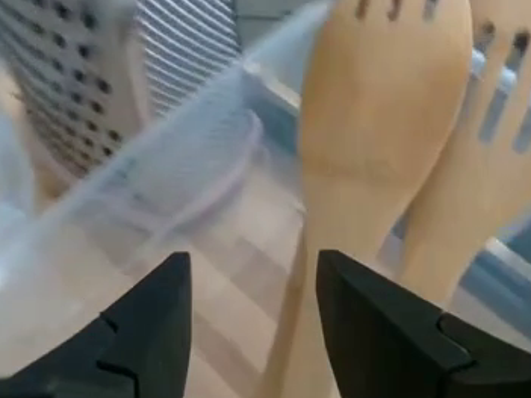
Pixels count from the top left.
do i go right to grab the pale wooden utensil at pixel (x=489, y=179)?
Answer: yes
